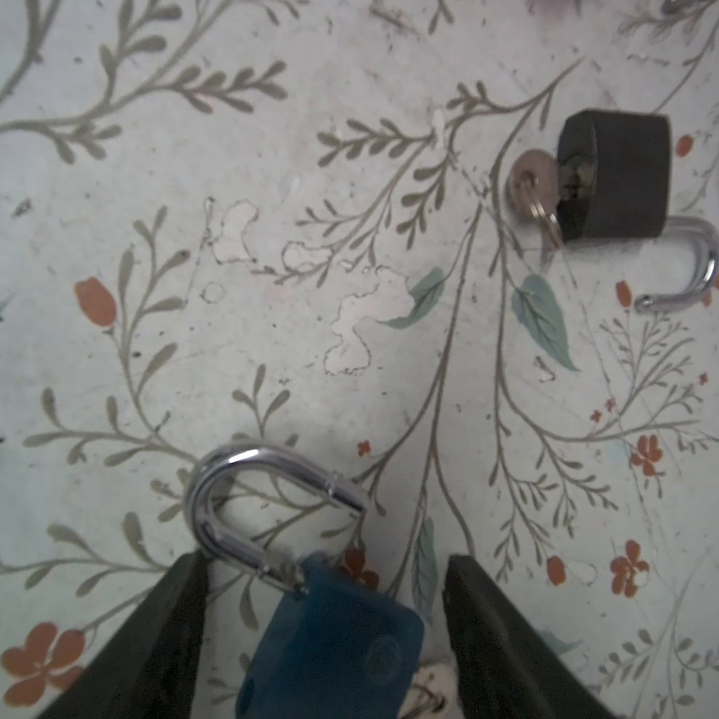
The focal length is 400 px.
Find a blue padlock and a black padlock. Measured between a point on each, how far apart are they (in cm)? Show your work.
Blue padlock: pixel (337, 655), depth ≈ 9.3 cm
Black padlock: pixel (613, 158), depth ≈ 10.7 cm
Difference in the image plane ≈ 13.5 cm
Depth difference = 10.7 - 9.3 = 1.4 cm
Straight-line distance = sqrt(difference in the image plane^2 + depth difference^2) = sqrt(13.5^2 + 1.4^2) = 13.6 cm
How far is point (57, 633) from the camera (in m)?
0.09
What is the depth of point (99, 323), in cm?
9.1
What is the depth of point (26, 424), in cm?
8.9
